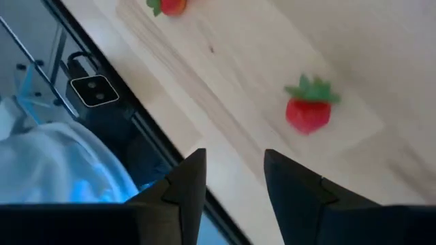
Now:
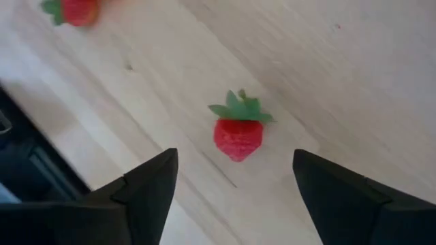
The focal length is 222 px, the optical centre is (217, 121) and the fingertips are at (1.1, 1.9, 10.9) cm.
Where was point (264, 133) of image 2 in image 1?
[332, 111]
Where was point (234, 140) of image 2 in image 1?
[305, 117]
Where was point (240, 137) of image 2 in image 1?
[311, 115]
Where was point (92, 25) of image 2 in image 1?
[180, 15]
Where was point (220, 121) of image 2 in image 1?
[293, 100]
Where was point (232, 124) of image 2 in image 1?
[304, 104]
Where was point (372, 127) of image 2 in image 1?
out of view
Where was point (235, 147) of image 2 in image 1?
[305, 123]
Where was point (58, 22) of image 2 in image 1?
[156, 13]
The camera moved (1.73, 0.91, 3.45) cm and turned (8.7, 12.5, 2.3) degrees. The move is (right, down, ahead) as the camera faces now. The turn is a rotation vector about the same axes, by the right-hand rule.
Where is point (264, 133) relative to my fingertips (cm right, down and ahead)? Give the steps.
Same point in image 1: (332, 111)
Lens distortion: small
With the camera's turn undone = (332, 111) rotated by (-8.7, -12.5, -2.3) degrees = (276, 141)
Parallax in x = 276 - 264 = 12 px
Pixels from centre = 276 - 217 = 59 px
Depth = (focal length * move right - pixels from centre * move ahead) / parallax = (222 * 1.73 - 59 * 3.45) / 12 = (384.06 - 203.55) / 12 = 180.51 / 12 = 15.0 cm
Right of the camera = (x - centre x) * depth / focal length = (264 - 217) * 15.0 / 222 = 3.2 cm
Down from the camera = (y - centre y) * depth / focal length = (133 - 121) * 15.0 / 222 = 0.8 cm
Offset = (right, down, depth) - fingertips = (3.2, 0.8, 15.0) - (1.1, 1.9, 10.9) = (2.1, -1.1, 4.1) cm
Would the fingertips close on that exact spot? no
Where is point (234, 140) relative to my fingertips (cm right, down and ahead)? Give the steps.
Same point in image 1: (305, 117)
Lens distortion: small
With the camera's turn undone = (305, 117) rotated by (-8.7, -12.5, -2.3) degrees = (253, 148)
Parallax in x = 253 - 234 = 19 px
Pixels from centre = 253 - 217 = 36 px
Depth = (focal length * move right - pixels from centre * move ahead) / parallax = (222 * 1.73 - 36 * 3.45) / 19 = (384.06 - 124.2) / 19 = 259.86 / 19 = 13.7 cm
Right of the camera = (x - centre x) * depth / focal length = (234 - 217) * 13.7 / 222 = 1.0 cm
Down from the camera = (y - centre y) * depth / focal length = (140 - 121) * 13.7 / 222 = 1.2 cm
Offset = (right, down, depth) - fingertips = (1.0, 1.2, 13.7) - (1.1, 1.9, 10.9) = (-0.1, -0.7, 2.8) cm
Would the fingertips close on that exact spot? no
